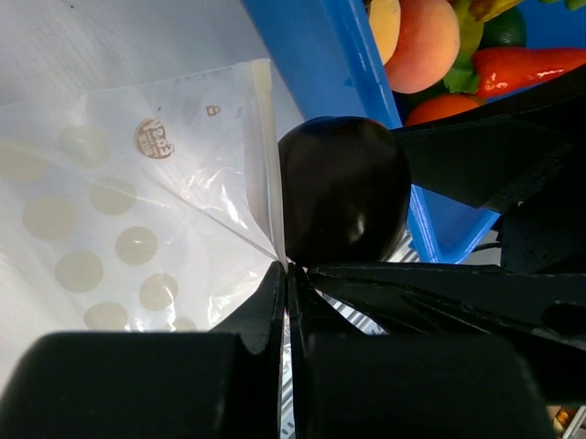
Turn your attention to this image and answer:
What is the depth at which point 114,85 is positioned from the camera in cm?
21.6

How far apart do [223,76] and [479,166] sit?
0.175m

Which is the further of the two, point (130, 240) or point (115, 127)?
point (130, 240)

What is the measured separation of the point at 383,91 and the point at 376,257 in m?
0.092

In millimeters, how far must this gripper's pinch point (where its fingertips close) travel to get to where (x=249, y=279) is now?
167

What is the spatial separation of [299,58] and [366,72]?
0.266 feet

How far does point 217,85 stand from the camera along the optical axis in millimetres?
240

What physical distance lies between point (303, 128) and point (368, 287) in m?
0.064

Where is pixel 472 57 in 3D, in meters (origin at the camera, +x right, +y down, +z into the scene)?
(0.162, -0.151, 0.322)

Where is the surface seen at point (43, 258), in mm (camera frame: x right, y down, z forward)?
(-160, 23, 225)

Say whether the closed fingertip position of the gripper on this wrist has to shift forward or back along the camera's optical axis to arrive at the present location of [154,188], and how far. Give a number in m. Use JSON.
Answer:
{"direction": "forward", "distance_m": 0.098}

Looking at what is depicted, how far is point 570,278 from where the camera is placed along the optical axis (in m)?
0.086

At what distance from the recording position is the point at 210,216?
0.270 metres

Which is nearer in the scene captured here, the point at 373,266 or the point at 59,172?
the point at 373,266

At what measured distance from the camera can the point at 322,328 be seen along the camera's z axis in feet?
0.265

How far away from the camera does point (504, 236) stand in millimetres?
164

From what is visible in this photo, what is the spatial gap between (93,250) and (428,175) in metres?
0.216

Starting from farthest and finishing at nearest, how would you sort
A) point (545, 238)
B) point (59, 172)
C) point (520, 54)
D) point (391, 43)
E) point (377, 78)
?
point (520, 54)
point (391, 43)
point (59, 172)
point (377, 78)
point (545, 238)

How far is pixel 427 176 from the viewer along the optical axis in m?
0.164

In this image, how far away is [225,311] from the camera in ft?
1.016

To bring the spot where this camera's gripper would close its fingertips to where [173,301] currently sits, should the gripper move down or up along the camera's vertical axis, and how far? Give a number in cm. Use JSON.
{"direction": "down", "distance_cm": 4.4}

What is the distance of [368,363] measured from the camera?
3.3 centimetres

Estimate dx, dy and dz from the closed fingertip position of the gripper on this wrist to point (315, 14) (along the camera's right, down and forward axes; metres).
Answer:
(0.013, -0.129, 0.036)

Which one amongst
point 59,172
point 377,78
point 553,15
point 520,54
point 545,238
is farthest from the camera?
point 553,15

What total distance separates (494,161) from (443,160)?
0.065 ft

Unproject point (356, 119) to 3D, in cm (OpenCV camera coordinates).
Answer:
(2.4, -3.9, 13.5)

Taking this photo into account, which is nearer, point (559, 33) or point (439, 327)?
point (439, 327)
